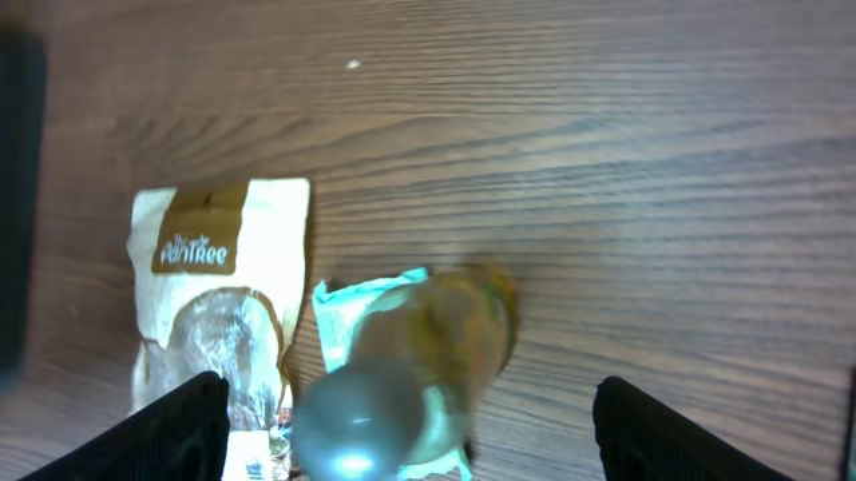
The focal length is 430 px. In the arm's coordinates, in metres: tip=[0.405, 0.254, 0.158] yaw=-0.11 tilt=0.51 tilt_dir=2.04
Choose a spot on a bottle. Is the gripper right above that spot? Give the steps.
Bottle: pixel (384, 413)
Where the gripper would land: (508, 298)
Gap right in the picture ≈ -0.011 m
Gap up in the picture ≈ -0.006 m
Picture right, in the arm's axes = (cos(yaw), sin(yaw)) = (cos(-0.11), sin(-0.11)) = (0.994, -0.110)
Picture up, in the arm's axes = (-sin(yaw), cos(yaw)) = (0.110, 0.994)
Move = gap right × picture right + gap up × picture up = -0.011 × (0.994, -0.110) + (-0.006) × (0.110, 0.994) = (-0.012, -0.005) m
Goal = tip + move = (0.405, 0.254) + (-0.012, -0.005) = (0.393, 0.249) m
Length of the move = √((-0.012)² + (-0.005)²) = 0.013 m
Lined up (within 0.02 m)? 0.013 < 0.02, so yes
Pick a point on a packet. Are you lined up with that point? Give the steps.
Packet: pixel (216, 242)
Where the gripper would land: (508, 298)
Gap right in the picture ≈ -0.188 m
Gap up in the picture ≈ 0.030 m
Picture right, in the arm's axes = (cos(yaw), sin(yaw)) = (cos(-0.11), sin(-0.11)) = (0.994, -0.110)
Picture up, in the arm's axes = (-sin(yaw), cos(yaw)) = (0.110, 0.994)
Move = gap right × picture right + gap up × picture up = -0.188 × (0.994, -0.110) + 0.030 × (0.110, 0.994) = (-0.184, 0.051) m
Goal = tip + move = (0.405, 0.254) + (-0.184, 0.051) = (0.221, 0.305) m
Length of the move = √((-0.184)² + 0.051²) = 0.191 m
Lined up (within 0.02 m)? 0.191 ≥ 0.02, so no
